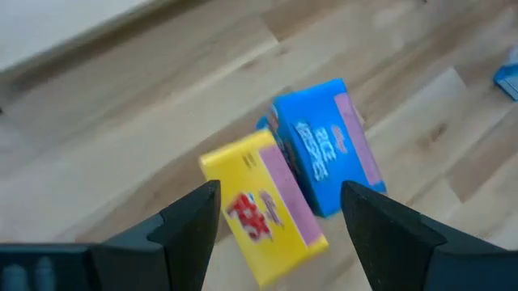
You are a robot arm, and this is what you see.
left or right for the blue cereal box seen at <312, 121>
Right.
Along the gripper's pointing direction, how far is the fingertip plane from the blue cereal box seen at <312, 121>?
46 mm.
